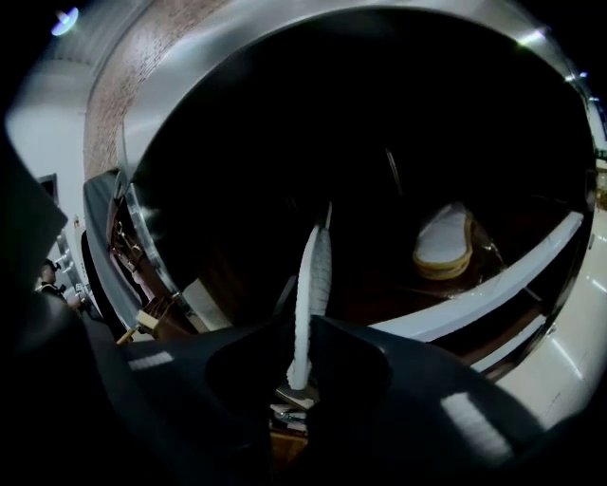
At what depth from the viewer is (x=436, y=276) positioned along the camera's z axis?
139 mm

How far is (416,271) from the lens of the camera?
0.165 m

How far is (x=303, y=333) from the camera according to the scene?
94 mm

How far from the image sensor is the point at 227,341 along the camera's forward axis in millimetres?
47
